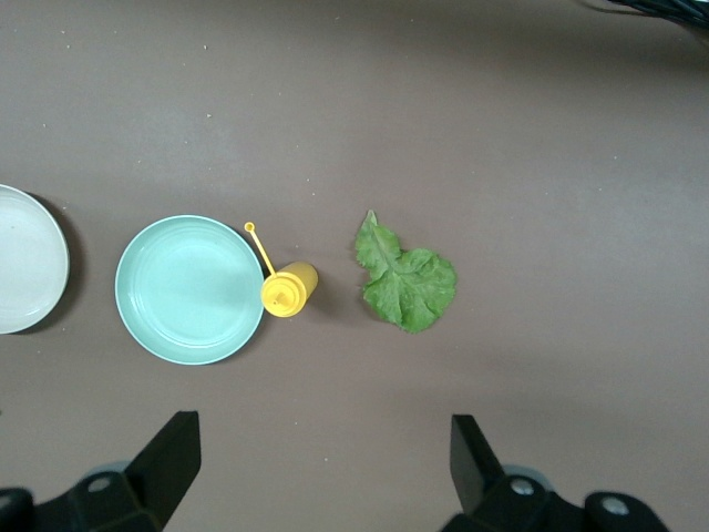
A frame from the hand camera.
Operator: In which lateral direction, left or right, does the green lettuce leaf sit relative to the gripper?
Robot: Right
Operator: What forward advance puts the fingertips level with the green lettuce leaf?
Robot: 409 mm
